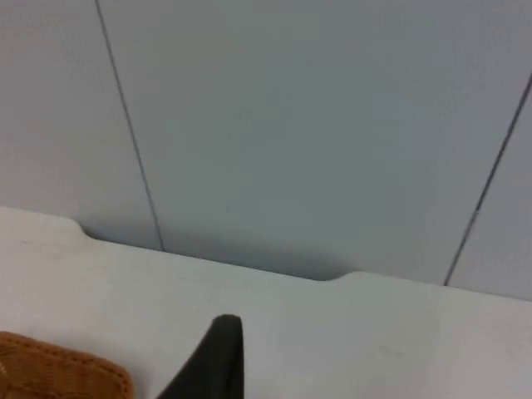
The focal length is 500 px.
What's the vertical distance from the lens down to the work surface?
The camera is at 55.6 centimeters.
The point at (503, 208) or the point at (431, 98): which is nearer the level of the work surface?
It's the point at (503, 208).
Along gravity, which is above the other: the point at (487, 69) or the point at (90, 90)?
It's the point at (487, 69).
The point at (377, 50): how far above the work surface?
It's 33.3 centimeters up.
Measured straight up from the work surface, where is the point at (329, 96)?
Its height is 27.9 centimeters.
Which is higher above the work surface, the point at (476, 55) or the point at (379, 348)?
The point at (476, 55) is higher.
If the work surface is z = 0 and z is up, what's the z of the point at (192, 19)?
Its height is 34.5 centimeters.
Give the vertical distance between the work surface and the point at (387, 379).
Its height is 0.0 centimeters.
